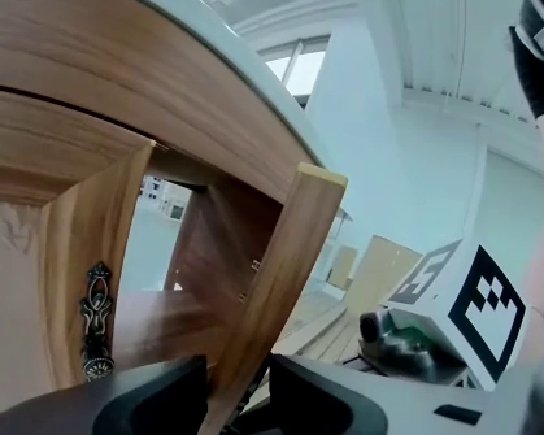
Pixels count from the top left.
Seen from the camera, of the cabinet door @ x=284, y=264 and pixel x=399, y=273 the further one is pixel x=399, y=273.
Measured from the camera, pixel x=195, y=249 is 48.9 cm away.
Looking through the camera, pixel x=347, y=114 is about 260.7 cm away.
